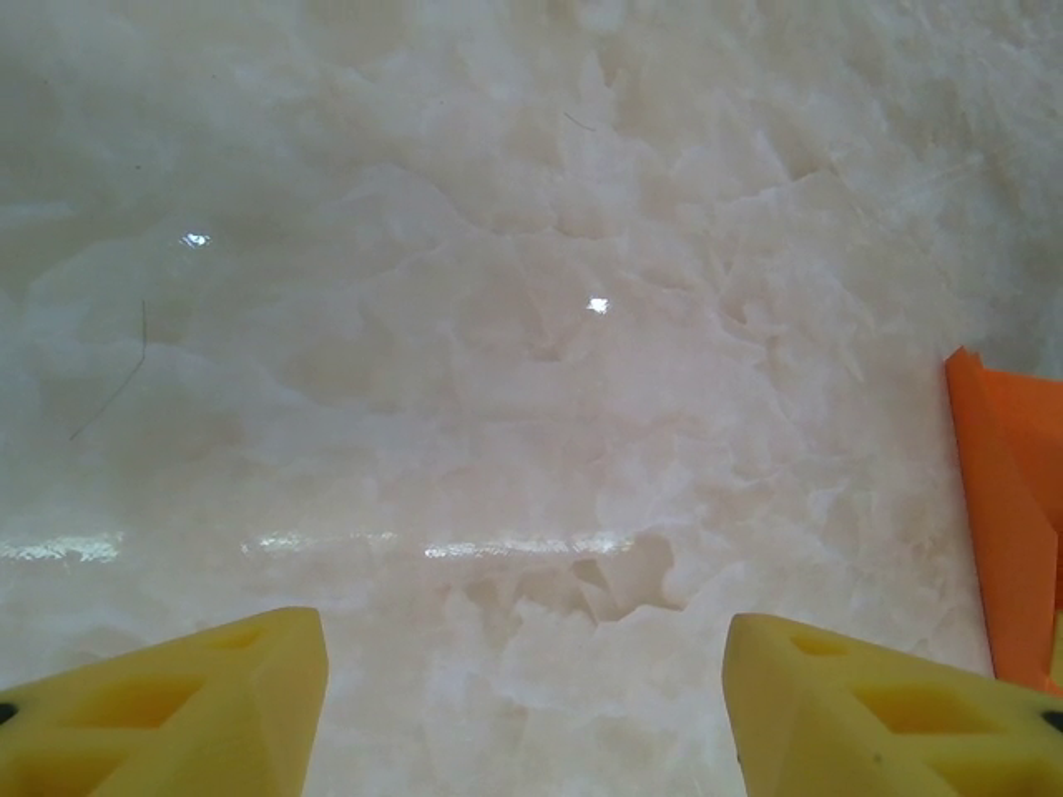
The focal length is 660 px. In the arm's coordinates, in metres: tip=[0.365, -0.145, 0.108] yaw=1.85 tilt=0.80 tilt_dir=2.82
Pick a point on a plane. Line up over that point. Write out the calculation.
Plane: at (1004, 500)
Going straight down, the gripper lands at: (348, 584)
Error right in the picture ≈ 0.272 m
Error up in the picture ≈ 0.027 m
Picture right, in the arm's axes = (cos(yaw), sin(yaw)) = (cos(1.85), sin(1.85)) = (-0.276, 0.961)
Picture up, in the arm's axes = (-sin(yaw), cos(yaw)) = (-0.961, -0.276)
Move = error right · picture right + error up · picture up = 0.272 · (-0.276, 0.961) + 0.027 · (-0.961, -0.276) = (-0.101, 0.254) m
Target = tip + move = (0.365, -0.145) + (-0.101, 0.254) = (0.264, 0.109) m
Distance to move = √((-0.101)² + 0.254²) = 0.273 m
Lined up already (within 0.02 m)? 0.273 ≥ 0.02, so no
